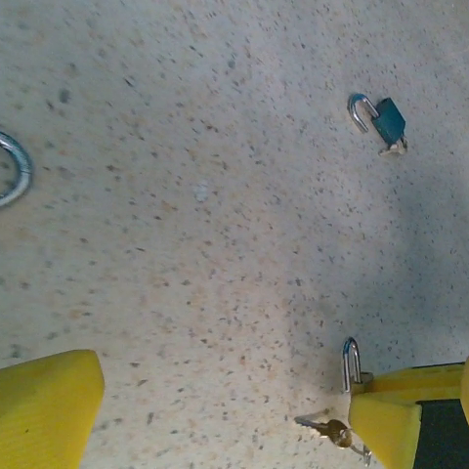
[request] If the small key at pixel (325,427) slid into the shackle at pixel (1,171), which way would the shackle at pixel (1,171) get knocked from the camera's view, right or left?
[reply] left
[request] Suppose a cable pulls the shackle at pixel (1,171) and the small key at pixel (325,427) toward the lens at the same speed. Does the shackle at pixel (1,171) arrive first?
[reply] yes
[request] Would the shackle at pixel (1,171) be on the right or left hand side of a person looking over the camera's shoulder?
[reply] left
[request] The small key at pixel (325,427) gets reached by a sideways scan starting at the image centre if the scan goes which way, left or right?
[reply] right
